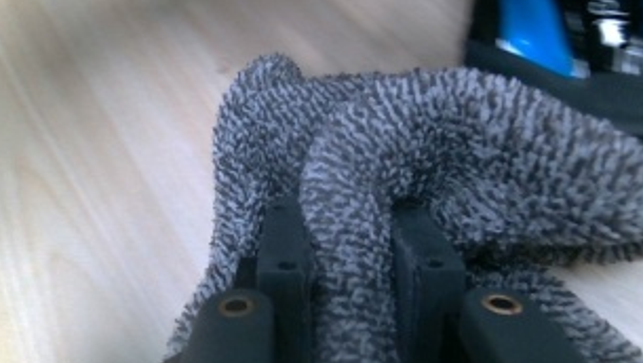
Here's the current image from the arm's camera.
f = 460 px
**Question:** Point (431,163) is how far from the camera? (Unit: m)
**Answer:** 0.087 m

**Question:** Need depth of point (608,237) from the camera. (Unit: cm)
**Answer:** 7.8 cm

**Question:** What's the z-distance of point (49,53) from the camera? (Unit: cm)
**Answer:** 17.7 cm

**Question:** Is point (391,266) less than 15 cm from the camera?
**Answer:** Yes

